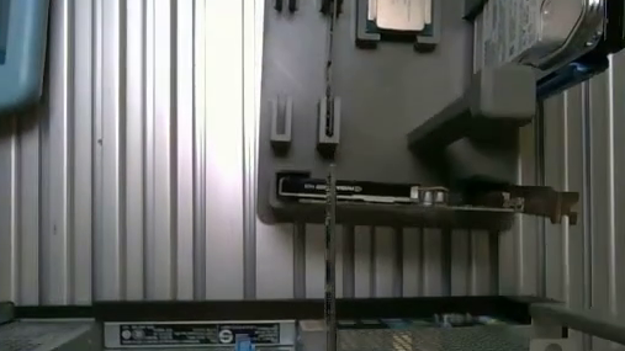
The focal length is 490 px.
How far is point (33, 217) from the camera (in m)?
0.374
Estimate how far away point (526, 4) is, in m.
0.304
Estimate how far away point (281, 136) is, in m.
0.360
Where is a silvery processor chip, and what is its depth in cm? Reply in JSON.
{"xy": [400, 0], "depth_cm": 37.3}
